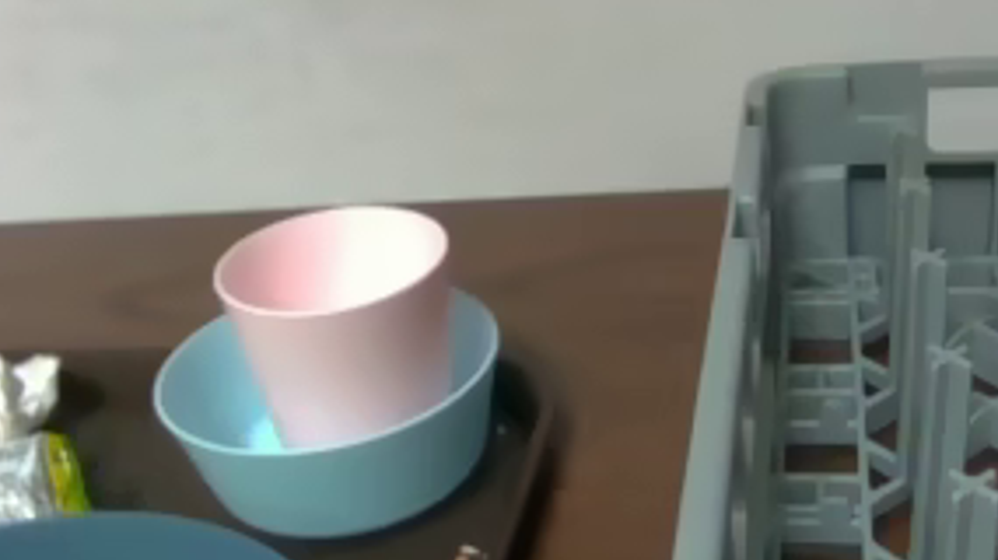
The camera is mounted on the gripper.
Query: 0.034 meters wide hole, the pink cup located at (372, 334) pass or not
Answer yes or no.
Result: No.
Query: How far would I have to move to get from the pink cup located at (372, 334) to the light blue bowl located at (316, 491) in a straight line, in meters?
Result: 0.055 meters.
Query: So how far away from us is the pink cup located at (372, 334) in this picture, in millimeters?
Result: 347 millimeters.
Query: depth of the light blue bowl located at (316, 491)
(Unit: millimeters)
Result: 360 millimeters.
